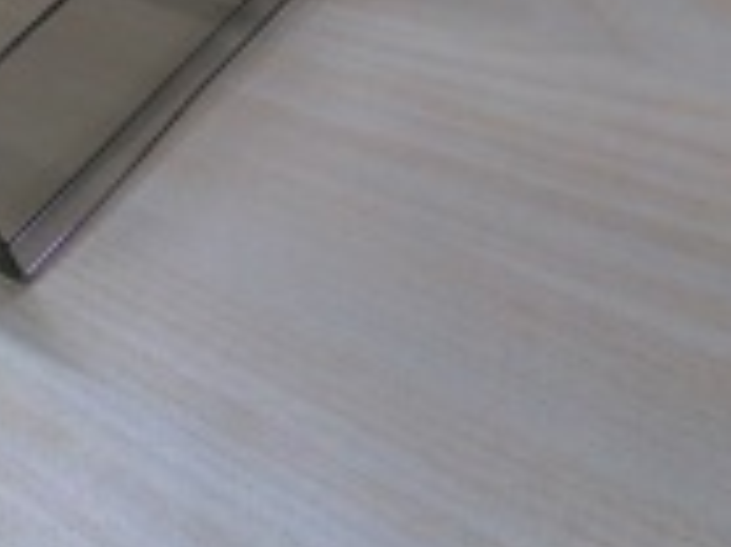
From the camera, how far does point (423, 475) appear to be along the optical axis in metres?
0.142

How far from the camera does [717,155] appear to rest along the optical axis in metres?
0.170

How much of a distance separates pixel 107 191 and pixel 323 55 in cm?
4.3

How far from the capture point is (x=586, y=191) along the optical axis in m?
0.168

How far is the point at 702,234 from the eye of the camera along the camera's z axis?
6.35 inches

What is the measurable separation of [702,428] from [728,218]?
1.36 inches

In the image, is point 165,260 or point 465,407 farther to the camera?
point 165,260

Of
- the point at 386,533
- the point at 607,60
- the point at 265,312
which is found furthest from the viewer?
the point at 607,60

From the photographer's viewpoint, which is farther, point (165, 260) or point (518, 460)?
point (165, 260)

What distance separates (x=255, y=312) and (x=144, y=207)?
0.028 metres

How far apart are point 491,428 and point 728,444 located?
0.028 metres

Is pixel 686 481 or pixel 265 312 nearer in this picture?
pixel 686 481

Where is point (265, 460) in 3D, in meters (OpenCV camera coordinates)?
(-0.013, 0.024, 0.145)

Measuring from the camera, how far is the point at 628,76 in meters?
0.182

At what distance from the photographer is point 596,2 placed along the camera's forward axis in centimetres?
19.3

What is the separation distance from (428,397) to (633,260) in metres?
0.035

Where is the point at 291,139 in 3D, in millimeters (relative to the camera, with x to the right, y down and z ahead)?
(-12, -21, 181)

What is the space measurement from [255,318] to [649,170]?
61mm

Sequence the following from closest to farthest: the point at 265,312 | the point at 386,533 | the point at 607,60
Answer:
1. the point at 386,533
2. the point at 265,312
3. the point at 607,60

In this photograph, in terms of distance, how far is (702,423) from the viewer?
5.64 inches

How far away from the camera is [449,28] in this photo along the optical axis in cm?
19.3

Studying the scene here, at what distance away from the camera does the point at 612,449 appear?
5.58 inches

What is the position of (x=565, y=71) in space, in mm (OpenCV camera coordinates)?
(31, -32, 184)
